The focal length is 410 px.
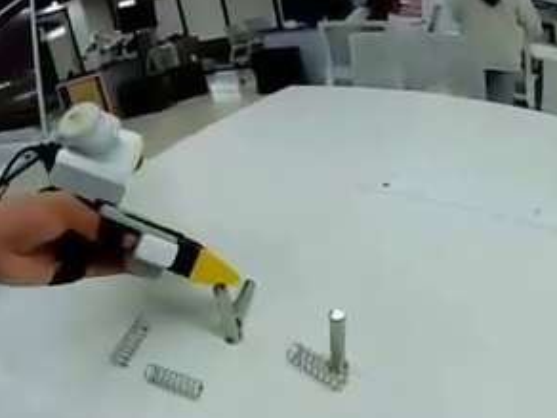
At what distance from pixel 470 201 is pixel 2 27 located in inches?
29.83

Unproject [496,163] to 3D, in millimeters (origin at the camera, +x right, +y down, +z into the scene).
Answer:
(362, -93, 603)

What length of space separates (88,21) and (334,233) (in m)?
6.27

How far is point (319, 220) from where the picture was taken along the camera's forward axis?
0.50 metres

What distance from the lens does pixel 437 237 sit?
17.15 inches

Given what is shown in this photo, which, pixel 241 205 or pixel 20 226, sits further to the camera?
pixel 241 205

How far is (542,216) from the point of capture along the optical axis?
45.3cm

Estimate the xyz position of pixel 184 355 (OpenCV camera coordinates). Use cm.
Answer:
(-8.0, 12.5, 32.3)

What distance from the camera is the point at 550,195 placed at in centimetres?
50.1

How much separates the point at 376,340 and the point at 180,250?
6.94 inches

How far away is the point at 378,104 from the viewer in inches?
37.89

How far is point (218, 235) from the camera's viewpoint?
49.6cm

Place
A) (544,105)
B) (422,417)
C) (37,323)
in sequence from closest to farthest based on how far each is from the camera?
(422,417), (37,323), (544,105)

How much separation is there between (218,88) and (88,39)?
2258mm

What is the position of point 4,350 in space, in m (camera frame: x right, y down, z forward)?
(-0.303, 0.144, 0.353)

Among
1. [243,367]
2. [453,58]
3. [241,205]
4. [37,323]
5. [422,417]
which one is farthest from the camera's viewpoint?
[453,58]

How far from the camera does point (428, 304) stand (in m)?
0.34

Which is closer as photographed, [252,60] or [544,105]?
[544,105]

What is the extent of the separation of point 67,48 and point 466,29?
5.32m

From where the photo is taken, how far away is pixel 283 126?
863 mm

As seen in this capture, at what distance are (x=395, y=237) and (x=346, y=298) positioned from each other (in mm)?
117

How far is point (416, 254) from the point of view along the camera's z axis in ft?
1.35

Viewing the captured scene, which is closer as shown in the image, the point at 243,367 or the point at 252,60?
the point at 243,367
